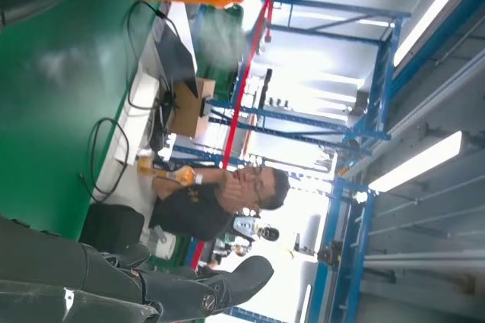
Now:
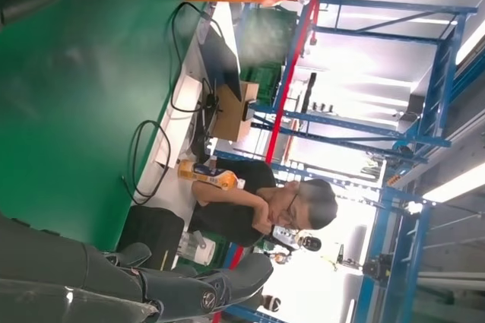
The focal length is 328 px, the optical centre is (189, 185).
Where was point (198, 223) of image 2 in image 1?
[159, 218]
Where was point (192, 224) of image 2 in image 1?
[153, 220]
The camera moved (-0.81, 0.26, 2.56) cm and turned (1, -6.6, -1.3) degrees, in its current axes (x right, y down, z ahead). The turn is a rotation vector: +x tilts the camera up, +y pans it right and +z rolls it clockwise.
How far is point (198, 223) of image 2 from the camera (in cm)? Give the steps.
Match in image 1: (159, 218)
Lens distortion: small
With the camera's turn undone = (159, 218) rotated by (-1, 6.6, 1.3) degrees = (196, 223)
Shift in x = 196 − 198 = -2 px, too small to triangulate
Estimated depth ≈ 122.2 cm
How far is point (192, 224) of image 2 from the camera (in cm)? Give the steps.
Match in image 1: (153, 220)
Lens distortion: small
With the camera's turn undone = (153, 220) rotated by (-1, 6.6, 1.3) degrees = (190, 225)
Shift in x = 190 − 192 = -2 px, too small to triangulate
Estimated depth ≈ 122.8 cm
